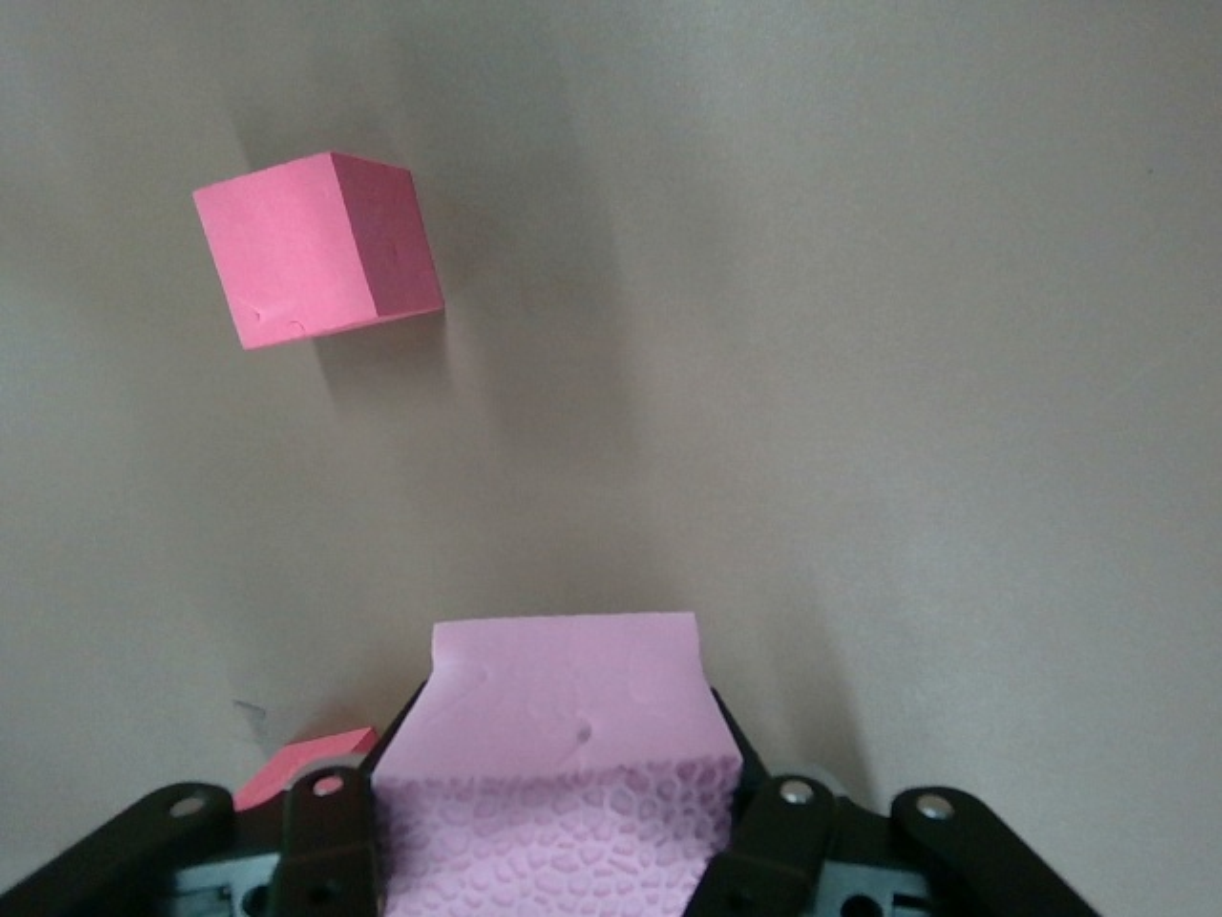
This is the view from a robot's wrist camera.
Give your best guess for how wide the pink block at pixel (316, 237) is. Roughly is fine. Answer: 8 centimeters
